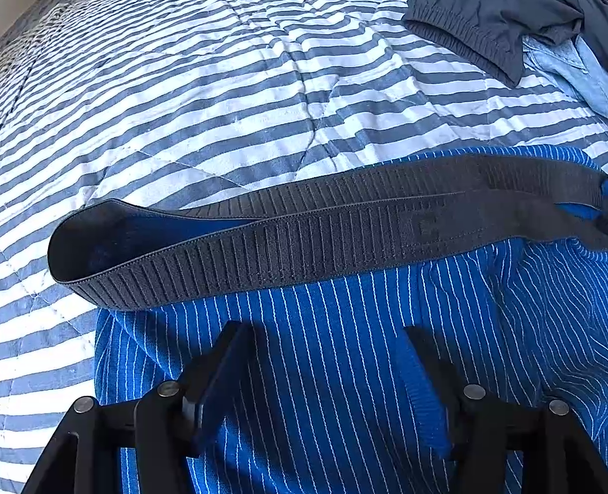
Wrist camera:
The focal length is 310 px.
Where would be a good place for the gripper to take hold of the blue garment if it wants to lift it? By its dark elastic waistband
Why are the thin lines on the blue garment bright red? They aren't red; they're white.
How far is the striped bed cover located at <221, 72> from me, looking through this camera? about 0.179 meters
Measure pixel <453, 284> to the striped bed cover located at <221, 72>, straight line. about 0.188 meters
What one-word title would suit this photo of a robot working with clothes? Laundry
